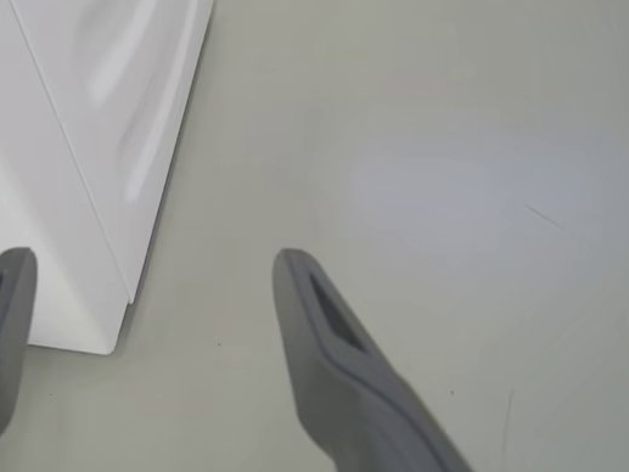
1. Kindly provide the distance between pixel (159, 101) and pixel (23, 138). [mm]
211 millimeters
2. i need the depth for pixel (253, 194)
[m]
0.48 meters
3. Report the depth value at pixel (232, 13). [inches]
24 inches
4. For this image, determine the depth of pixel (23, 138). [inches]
9 inches
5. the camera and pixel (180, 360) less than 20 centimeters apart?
no
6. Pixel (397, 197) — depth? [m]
0.48 meters
